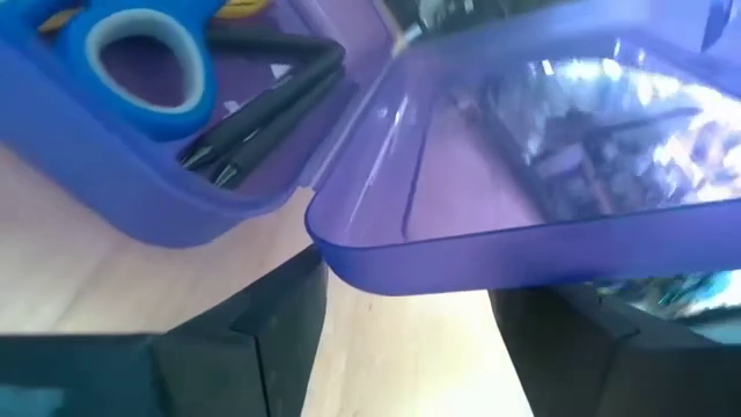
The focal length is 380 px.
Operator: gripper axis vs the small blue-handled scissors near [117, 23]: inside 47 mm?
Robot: nope
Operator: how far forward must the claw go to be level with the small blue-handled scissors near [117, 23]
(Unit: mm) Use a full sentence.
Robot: Along the tool axis, the small blue-handled scissors near [117, 23] sit beyond the tool tip by 24 mm.
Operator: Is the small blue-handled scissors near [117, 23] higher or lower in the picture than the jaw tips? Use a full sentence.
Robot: In the picture, the small blue-handled scissors near [117, 23] appears higher than the jaw tips.
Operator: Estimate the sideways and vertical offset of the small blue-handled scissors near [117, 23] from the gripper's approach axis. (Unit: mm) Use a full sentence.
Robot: In the tool frame, pointing the fingers straight at the small blue-handled scissors near [117, 23] calls for a shift of 84 mm to the left and 67 mm up.
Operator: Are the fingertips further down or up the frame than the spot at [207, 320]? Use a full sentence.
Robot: The fingertips are further up in the frame.
